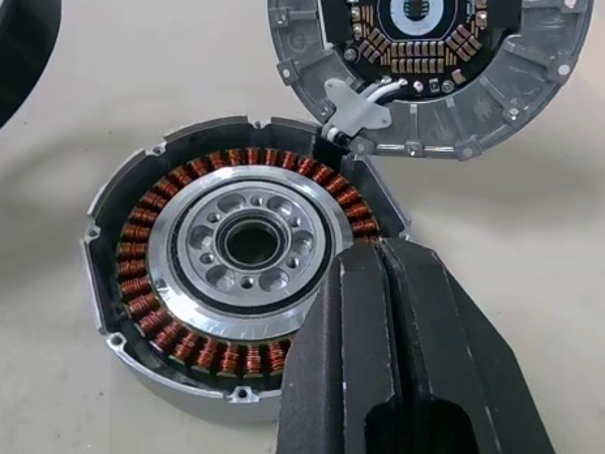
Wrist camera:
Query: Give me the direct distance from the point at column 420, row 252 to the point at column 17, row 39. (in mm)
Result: I get 107 millimetres.
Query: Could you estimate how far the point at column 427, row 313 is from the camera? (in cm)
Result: Estimated at 7.1 centimetres.
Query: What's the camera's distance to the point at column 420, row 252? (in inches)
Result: 3.4 inches, roughly.
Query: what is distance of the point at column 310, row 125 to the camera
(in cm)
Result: The point at column 310, row 125 sits about 16.5 centimetres away.
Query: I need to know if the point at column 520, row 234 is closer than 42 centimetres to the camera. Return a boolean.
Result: true
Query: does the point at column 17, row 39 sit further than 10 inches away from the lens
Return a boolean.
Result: false
